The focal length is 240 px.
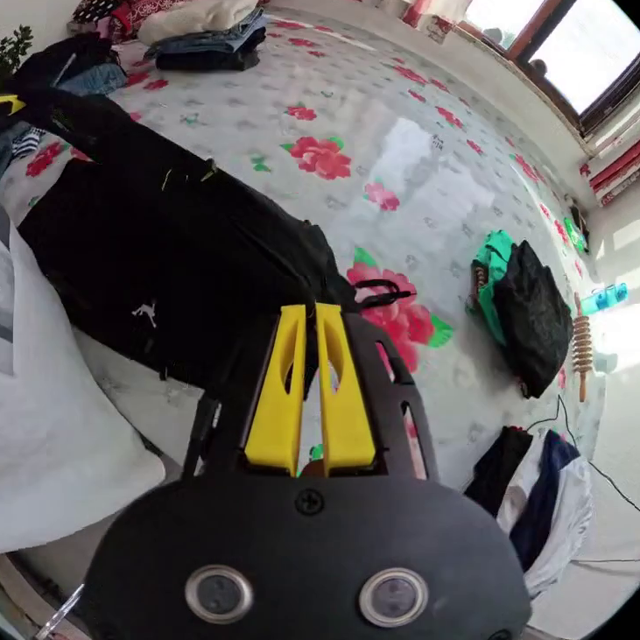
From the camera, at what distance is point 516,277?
0.36m

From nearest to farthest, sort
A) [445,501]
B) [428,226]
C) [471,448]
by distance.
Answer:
[445,501]
[471,448]
[428,226]

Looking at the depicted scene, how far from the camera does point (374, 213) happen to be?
0.42m

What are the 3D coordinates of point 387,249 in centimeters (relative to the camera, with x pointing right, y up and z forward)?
(11.9, 12.1, 41.1)

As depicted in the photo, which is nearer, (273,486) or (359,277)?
(273,486)

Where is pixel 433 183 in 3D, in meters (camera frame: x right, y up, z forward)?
(0.283, 0.326, 0.508)

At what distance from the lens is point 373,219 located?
420mm

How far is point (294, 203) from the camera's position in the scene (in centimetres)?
38.1

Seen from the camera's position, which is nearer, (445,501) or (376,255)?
(445,501)

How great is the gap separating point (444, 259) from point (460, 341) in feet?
0.53

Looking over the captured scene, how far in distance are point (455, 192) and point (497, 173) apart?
0.38 meters

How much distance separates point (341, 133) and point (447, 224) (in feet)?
1.04

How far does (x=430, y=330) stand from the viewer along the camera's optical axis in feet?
1.28

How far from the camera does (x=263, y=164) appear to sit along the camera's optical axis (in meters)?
0.39

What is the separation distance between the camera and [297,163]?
0.41 m

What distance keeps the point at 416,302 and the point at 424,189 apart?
0.958 ft

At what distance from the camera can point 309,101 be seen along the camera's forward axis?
0.48 m

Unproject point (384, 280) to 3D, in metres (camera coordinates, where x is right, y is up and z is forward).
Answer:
(0.106, 0.063, 0.389)

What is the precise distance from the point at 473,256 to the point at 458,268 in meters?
0.07

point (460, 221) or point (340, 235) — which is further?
point (460, 221)

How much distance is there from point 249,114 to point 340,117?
22.6cm

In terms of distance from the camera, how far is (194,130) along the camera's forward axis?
1.208 ft

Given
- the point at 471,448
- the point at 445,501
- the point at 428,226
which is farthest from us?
the point at 428,226
